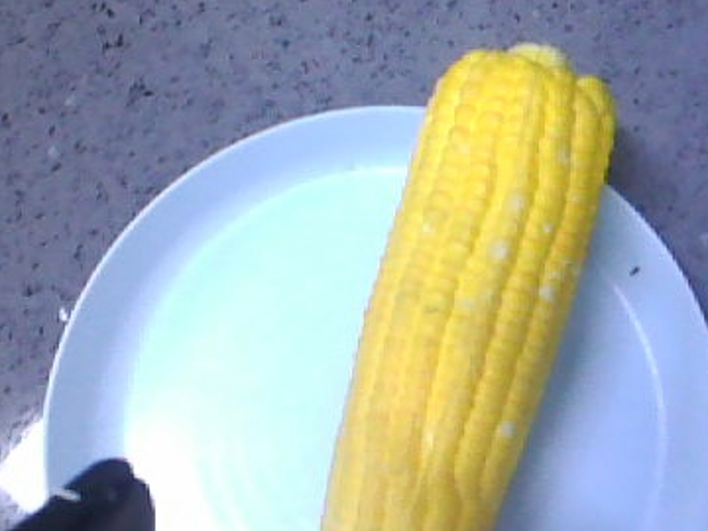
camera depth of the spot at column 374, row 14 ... 12.6 inches.
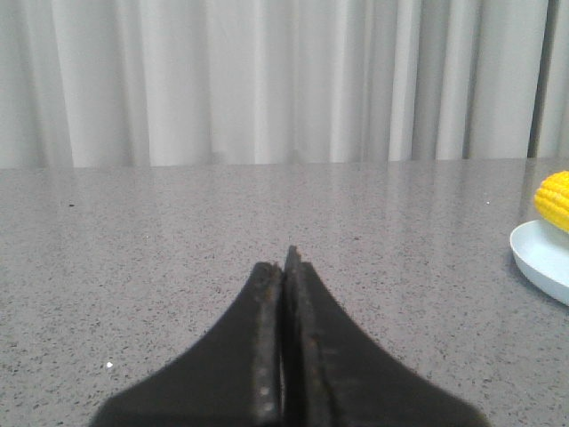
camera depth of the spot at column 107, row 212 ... 20.5 inches.
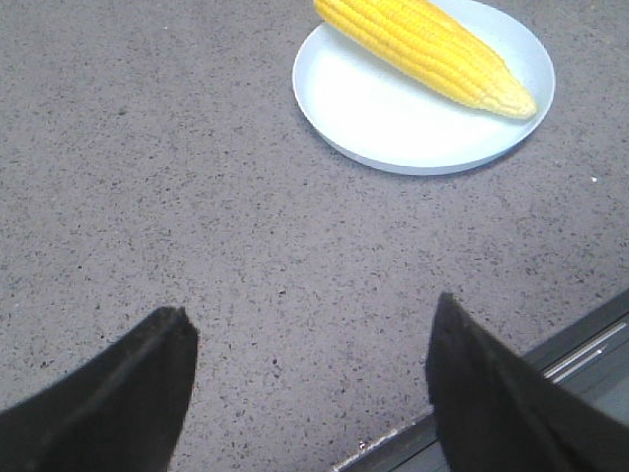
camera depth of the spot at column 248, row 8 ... 18.8 inches.
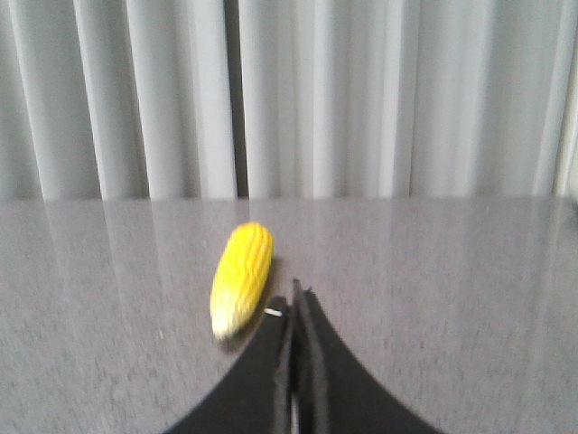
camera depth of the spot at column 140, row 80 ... 28.5 inches.
